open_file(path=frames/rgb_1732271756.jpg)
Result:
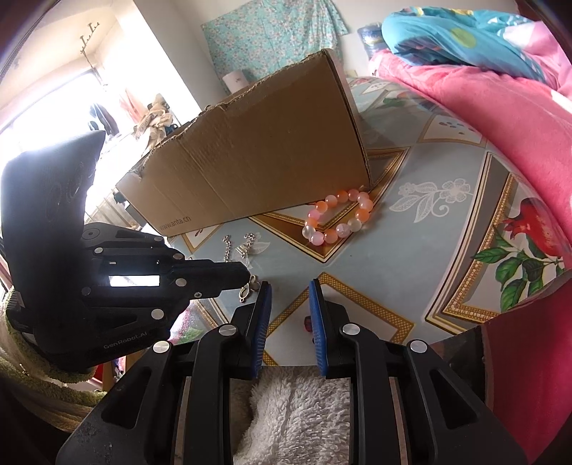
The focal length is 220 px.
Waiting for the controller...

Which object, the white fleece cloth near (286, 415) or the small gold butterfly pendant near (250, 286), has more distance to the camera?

small gold butterfly pendant

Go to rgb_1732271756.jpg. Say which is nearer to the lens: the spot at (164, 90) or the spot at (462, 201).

spot at (462, 201)

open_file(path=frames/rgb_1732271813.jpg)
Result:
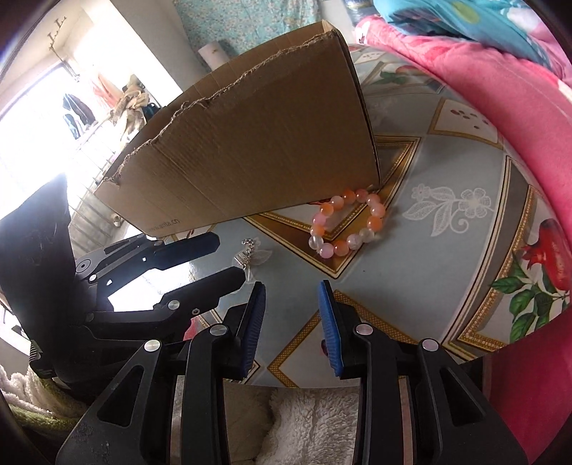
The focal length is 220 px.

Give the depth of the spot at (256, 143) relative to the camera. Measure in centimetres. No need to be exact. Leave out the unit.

13

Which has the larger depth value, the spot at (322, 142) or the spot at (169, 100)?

spot at (169, 100)

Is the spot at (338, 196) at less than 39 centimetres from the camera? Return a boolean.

True

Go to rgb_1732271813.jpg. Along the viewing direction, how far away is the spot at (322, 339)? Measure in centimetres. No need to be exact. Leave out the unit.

12

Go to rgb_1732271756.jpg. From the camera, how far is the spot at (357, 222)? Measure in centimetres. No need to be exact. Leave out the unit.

15

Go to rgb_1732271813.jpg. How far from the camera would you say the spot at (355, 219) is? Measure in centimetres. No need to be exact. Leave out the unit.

15

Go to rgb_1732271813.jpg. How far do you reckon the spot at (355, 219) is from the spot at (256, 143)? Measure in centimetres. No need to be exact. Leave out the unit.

8

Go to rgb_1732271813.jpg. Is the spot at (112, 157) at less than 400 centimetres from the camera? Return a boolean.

True

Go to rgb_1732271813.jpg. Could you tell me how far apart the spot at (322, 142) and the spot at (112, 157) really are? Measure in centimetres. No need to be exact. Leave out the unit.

297

